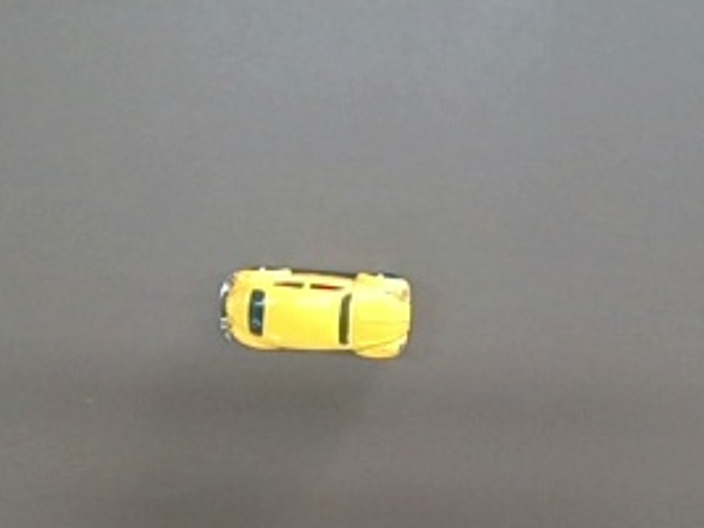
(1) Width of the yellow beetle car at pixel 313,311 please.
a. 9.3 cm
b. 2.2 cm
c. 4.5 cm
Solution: c
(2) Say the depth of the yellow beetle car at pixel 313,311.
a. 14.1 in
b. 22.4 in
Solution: b
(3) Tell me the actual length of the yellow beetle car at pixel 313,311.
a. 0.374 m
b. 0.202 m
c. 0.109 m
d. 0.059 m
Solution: c
